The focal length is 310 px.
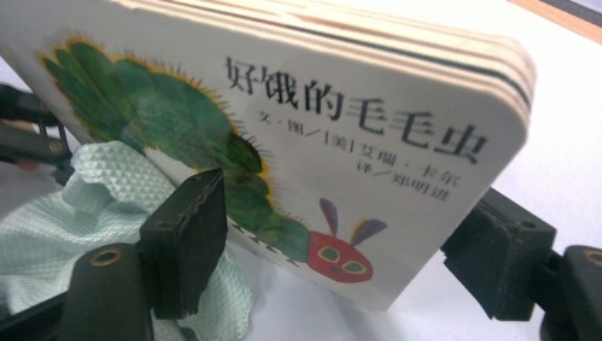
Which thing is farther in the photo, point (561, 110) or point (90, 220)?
point (561, 110)

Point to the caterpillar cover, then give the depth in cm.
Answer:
(284, 142), 6.7 cm

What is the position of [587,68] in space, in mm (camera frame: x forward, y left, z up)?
(236, -221, 78)

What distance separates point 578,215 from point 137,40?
21.6cm

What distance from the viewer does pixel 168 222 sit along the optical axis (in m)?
0.066

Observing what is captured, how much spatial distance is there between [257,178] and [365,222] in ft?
0.100

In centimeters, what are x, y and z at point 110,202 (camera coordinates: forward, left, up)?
(14.8, 9.2, -1.6)

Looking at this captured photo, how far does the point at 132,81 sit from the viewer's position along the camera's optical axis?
7.9 cm

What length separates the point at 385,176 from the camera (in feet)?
0.195

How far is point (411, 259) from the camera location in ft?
0.255

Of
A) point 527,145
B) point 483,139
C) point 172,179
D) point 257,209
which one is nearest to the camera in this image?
point 483,139

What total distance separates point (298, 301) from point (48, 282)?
0.120 m

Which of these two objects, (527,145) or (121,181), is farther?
(527,145)

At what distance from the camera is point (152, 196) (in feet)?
0.388

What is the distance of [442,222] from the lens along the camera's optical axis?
6.1 cm

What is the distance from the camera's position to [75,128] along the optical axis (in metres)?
0.161

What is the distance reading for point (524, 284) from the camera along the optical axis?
68 millimetres

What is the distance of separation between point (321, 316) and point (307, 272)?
0.069ft
